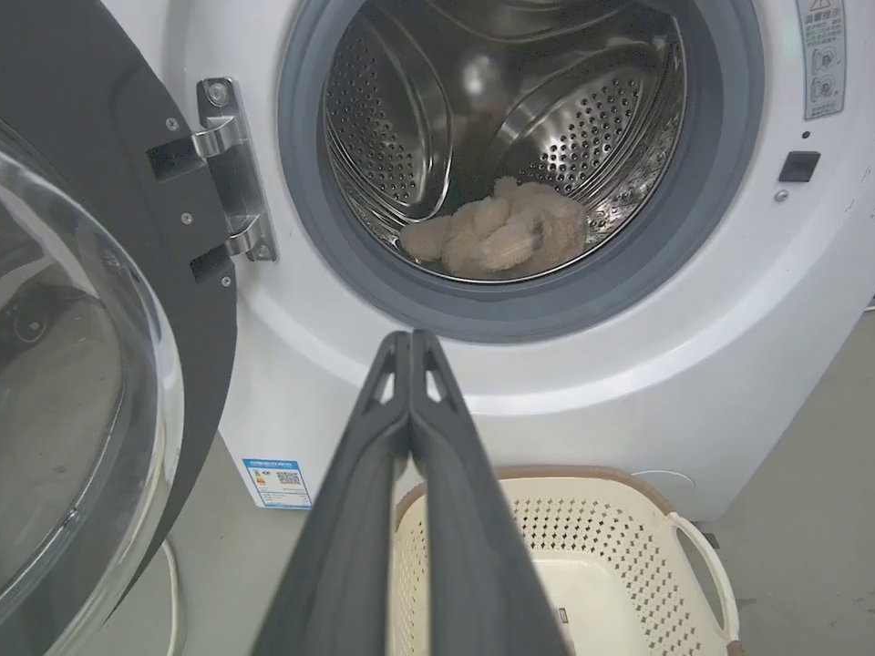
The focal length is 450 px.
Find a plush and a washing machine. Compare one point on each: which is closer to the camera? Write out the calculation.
Plush: at (511, 235), depth ≈ 49.3 cm
Washing machine: at (147, 169), depth ≈ 25.6 cm
Depths: 25.6 < 49.3
Closer to the camera: washing machine
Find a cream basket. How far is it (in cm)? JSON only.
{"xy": [600, 525], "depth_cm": 51.7}
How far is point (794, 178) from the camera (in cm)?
30.8
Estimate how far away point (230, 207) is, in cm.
34.7
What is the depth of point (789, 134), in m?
0.292
